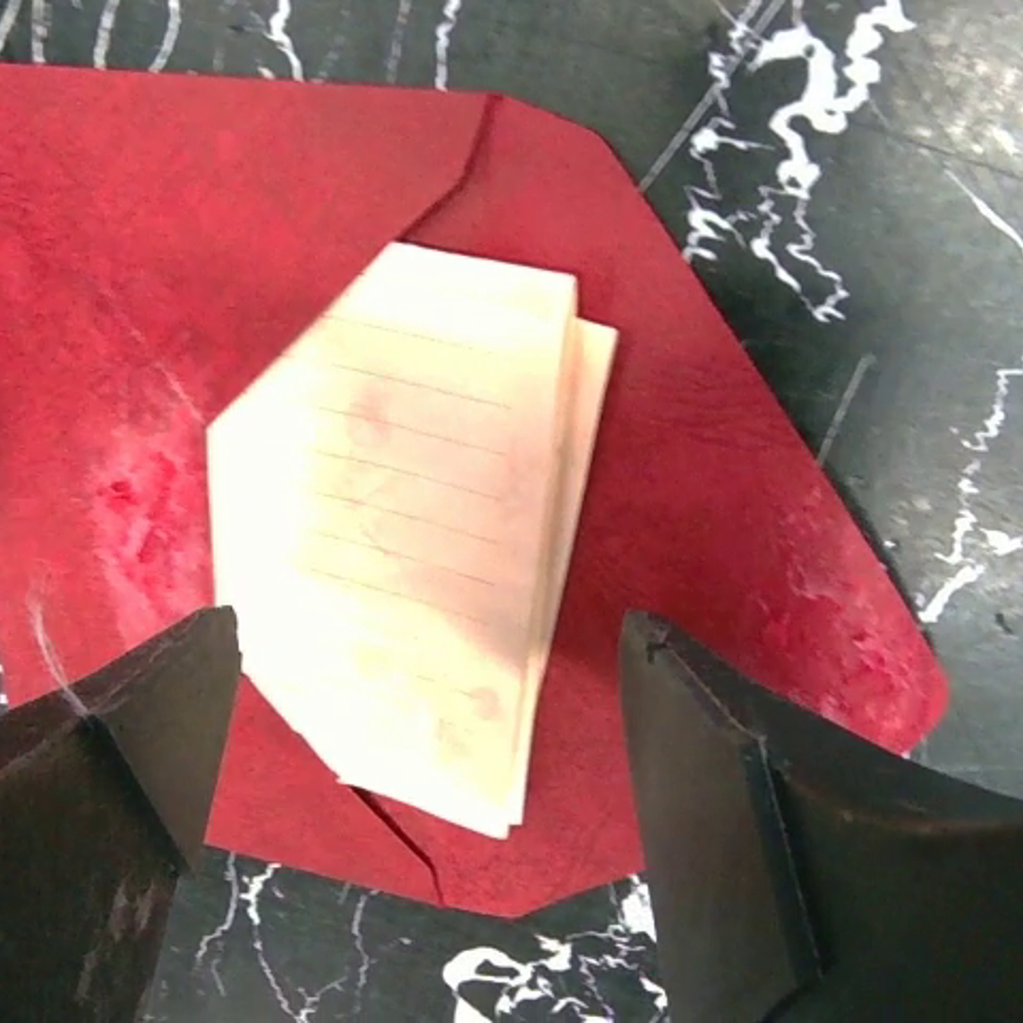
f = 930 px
**Hey, how wide's the letter? Roughly is fine.**
68 mm

**Let me know the depth of the letter. Roughly is fine.**
165 mm

**What distance is the red envelope from the camera at? Roughly is fine.**
166 mm

